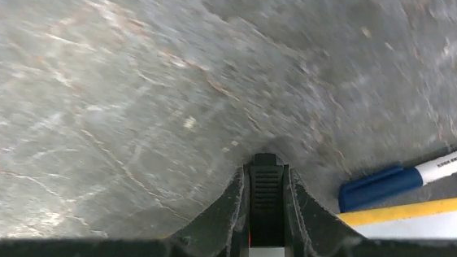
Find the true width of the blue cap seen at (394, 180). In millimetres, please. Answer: 13 mm
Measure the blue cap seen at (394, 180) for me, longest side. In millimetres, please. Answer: 41 mm
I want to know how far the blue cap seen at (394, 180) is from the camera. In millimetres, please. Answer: 171 mm
